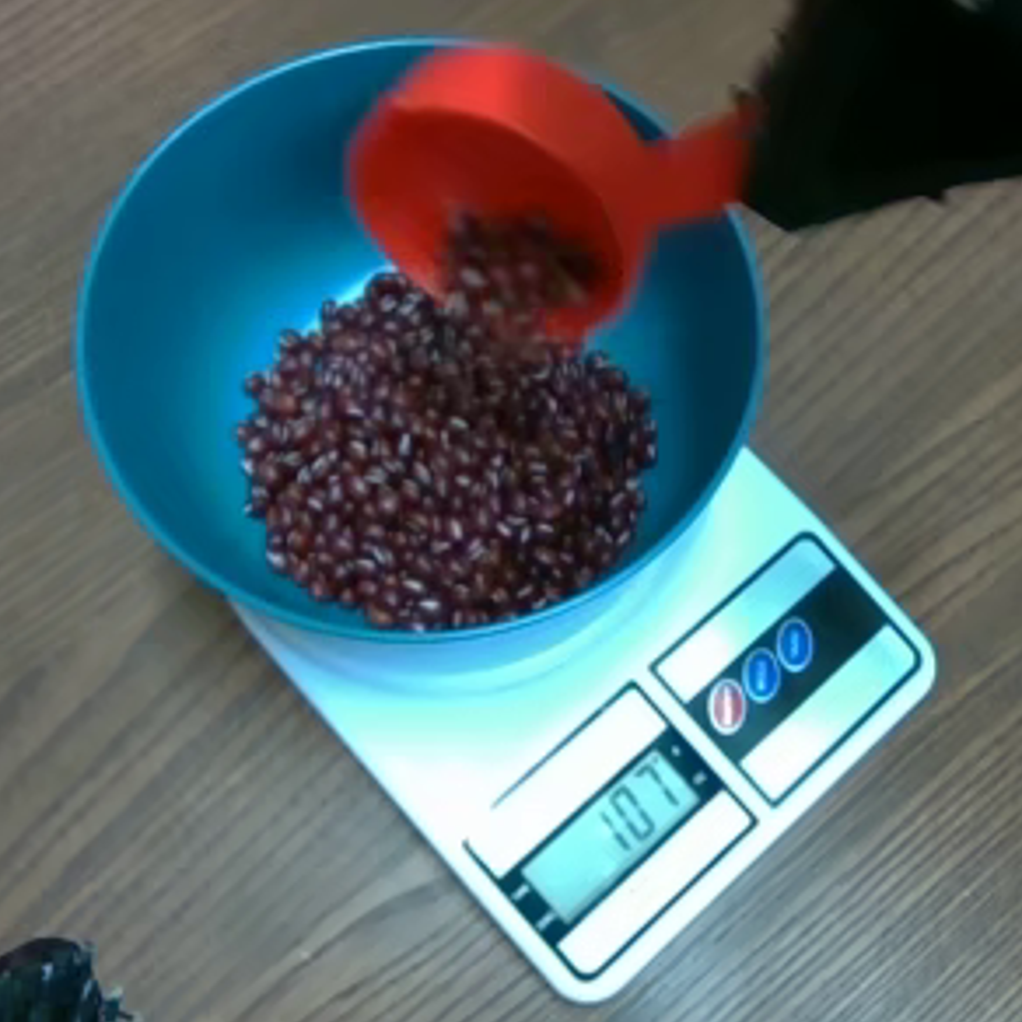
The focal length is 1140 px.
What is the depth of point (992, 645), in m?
0.372
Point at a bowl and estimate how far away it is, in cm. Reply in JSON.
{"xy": [232, 246], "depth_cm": 31.5}
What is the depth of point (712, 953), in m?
0.334
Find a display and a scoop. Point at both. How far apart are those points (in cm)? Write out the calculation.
Display: at (645, 799), depth ≈ 32.9 cm
Scoop: at (498, 141), depth ≈ 22.4 cm
Difference in the image plane ≈ 15.0 cm
Depth difference = 32.9 - 22.4 = 10.5 cm
Total distance = √(difference in the image plane² + depth difference²) = √(15.0² + 10.5²) = 18.3 cm
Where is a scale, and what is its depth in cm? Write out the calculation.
Pixel: (600, 747)
Opposite edges: (409, 819), (785, 488)
Apparent size = √((785 - 409)² + (819 - 488)²) = 501 px
Actual size ≈ 15.1 cm
Distance = focal length · actual size / apparent size = 1140 · 15.1 / 501 = 34.4 cm
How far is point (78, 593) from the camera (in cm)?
35.2
